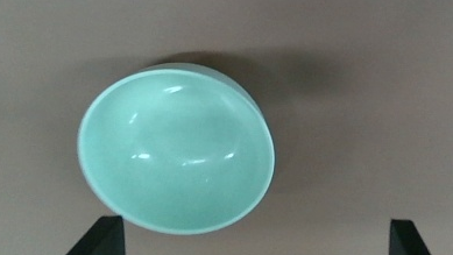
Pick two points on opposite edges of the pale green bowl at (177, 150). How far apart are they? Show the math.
Actual span ≈ 12.9 cm
Edge pixels: (88, 180), (265, 121)
Span in the image = √((265 − 88)² + (180 − 121)²) = 187 px
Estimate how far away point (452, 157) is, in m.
0.376
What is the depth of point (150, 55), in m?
0.338
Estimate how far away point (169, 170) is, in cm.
35.7
